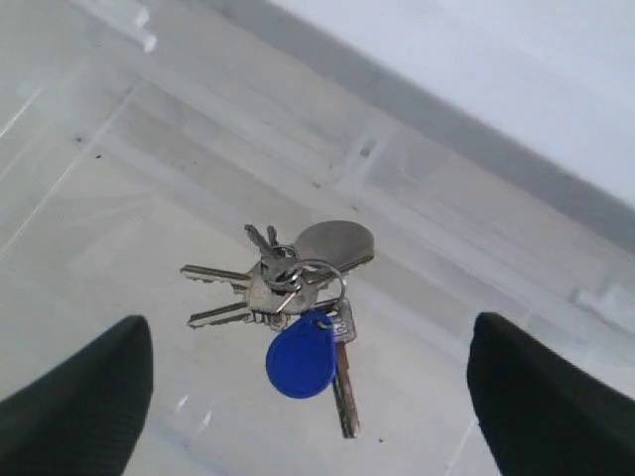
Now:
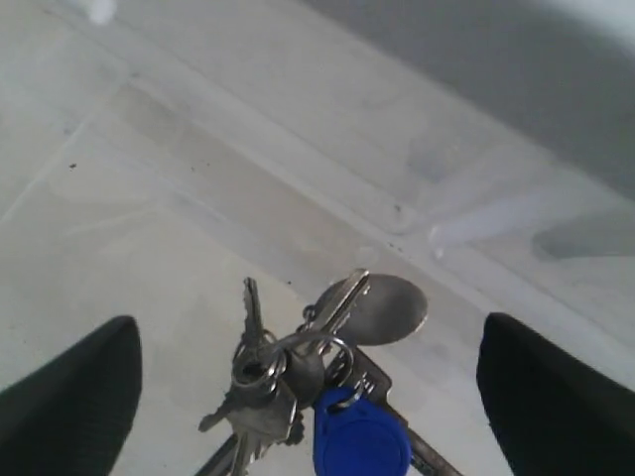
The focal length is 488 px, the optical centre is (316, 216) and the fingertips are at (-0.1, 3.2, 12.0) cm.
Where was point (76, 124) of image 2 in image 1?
[90, 135]
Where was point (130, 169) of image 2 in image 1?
[133, 169]
